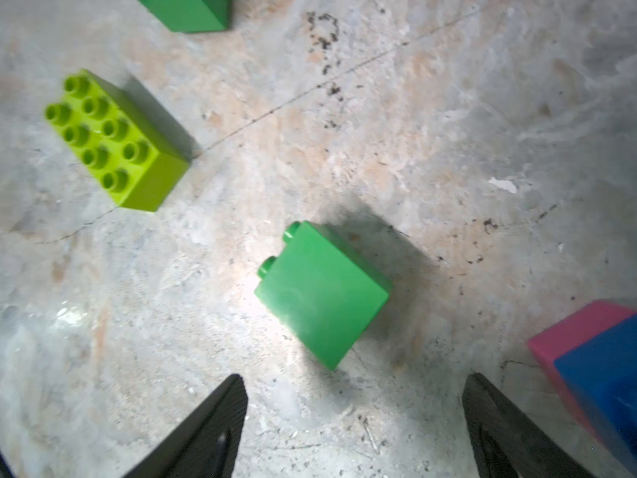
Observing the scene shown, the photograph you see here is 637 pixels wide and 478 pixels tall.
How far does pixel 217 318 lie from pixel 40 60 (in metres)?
0.182

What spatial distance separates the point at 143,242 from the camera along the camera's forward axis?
15.4 centimetres

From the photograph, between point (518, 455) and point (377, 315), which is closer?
point (518, 455)

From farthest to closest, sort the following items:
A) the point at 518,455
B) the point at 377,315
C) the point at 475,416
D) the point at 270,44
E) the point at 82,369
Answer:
the point at 82,369
the point at 270,44
the point at 377,315
the point at 475,416
the point at 518,455

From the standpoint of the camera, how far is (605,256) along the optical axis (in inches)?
3.66

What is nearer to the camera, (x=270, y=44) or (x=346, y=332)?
(x=346, y=332)

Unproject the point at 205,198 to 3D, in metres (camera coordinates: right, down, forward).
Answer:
(-0.056, -0.019, 0.144)

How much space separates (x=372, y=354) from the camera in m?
0.117

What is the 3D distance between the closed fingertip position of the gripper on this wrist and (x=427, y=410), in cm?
4.2

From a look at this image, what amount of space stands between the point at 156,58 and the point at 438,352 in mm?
201

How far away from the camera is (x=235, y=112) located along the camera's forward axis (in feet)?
0.465

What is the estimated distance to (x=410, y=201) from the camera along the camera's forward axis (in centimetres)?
11.5

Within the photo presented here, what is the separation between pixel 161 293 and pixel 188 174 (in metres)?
0.060

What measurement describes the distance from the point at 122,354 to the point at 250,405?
7.6cm

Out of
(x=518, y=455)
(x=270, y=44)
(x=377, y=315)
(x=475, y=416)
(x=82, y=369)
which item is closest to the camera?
(x=518, y=455)

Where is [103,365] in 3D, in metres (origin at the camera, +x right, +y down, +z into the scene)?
(-0.113, 0.062, 0.158)

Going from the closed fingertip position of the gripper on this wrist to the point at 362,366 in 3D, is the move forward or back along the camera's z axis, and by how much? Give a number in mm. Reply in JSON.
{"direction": "forward", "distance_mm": 23}

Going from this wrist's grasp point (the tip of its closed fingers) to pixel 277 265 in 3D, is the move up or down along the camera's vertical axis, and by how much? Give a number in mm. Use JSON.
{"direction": "up", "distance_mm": 41}

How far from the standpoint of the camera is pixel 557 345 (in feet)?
0.286

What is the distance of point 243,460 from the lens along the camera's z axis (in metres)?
0.133

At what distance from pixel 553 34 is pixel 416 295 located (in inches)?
4.65

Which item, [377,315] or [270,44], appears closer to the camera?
[377,315]

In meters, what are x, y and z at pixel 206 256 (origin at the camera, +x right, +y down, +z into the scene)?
(-0.055, 0.008, 0.143)

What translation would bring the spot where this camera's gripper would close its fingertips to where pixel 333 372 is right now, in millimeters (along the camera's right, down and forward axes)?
(-5, 7, 27)

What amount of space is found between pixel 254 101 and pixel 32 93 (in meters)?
0.145

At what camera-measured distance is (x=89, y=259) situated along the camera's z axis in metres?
0.163

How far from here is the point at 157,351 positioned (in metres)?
0.149
